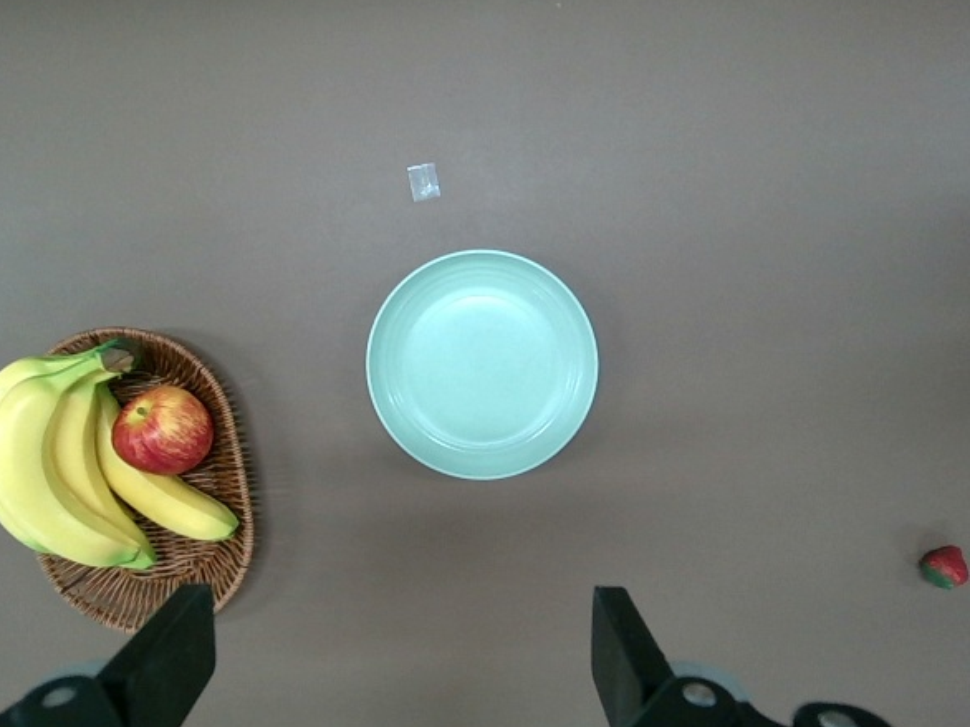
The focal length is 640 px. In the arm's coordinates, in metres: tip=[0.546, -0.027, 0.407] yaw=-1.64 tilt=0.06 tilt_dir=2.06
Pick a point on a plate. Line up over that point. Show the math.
Plate: pixel (482, 353)
Spot straight below the gripper: (458, 371)
Error right in the image ≈ 0.021 m
Error up in the image ≈ 0.015 m
Image right, in the arm's axes = (cos(yaw), sin(yaw)) = (cos(-1.64), sin(-1.64)) = (-0.069, -0.998)
Image up, in the arm's axes = (-sin(yaw), cos(yaw)) = (0.998, -0.069)
Move = error right * image right + error up * image up = 0.021 * (-0.069, -0.998) + 0.015 * (0.998, -0.069) = (0.014, -0.022) m
Goal = tip + move = (0.546, -0.027) + (0.014, -0.022) = (0.560, -0.049) m
Distance to move = sqrt(0.014^2 + (-0.022)^2) = 0.026 m
Lined up before the move (within 0.02 m)? 0.026 >= 0.02, so no
